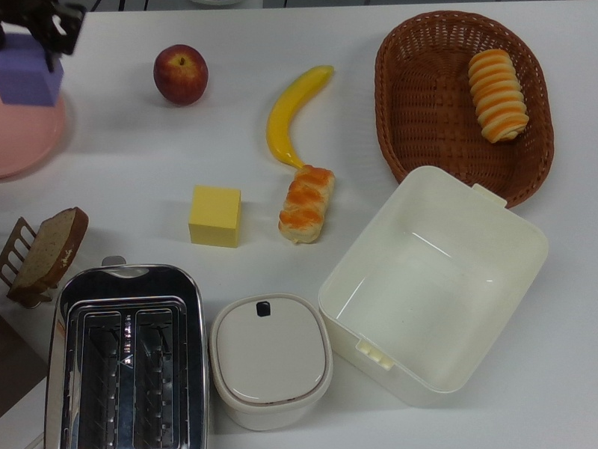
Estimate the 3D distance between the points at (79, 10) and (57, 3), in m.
0.023
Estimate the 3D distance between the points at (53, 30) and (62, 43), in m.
0.017
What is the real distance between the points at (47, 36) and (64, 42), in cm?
1.9
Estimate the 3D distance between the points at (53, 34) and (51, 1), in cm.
7.0
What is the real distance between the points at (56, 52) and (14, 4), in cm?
10.4
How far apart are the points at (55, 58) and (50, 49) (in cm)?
2.5
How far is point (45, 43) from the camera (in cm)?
73.4
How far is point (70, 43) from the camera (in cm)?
72.7
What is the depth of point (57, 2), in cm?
69.5
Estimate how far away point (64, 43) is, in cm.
72.7
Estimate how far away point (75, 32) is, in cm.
70.9
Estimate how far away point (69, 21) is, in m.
0.705
